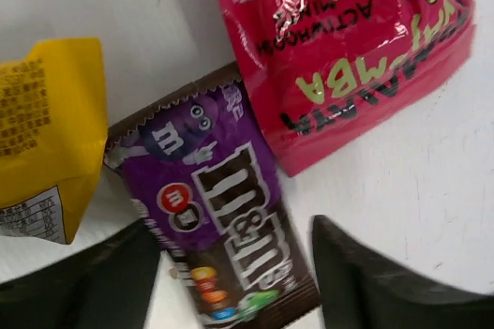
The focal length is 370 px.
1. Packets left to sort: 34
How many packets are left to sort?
There are 34 packets left to sort.
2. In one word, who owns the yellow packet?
Unknown
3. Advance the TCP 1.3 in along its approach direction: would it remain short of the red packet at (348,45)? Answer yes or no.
No
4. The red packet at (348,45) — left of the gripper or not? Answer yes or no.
No
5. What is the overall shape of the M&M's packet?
Roughly rectangular
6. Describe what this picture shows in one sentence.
A purple and brown M&M's packet lies on a white surface between a yellow packet and a red packet, with dark blurry gripper fingers at the bottom edge.
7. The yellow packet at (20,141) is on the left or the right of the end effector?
Left
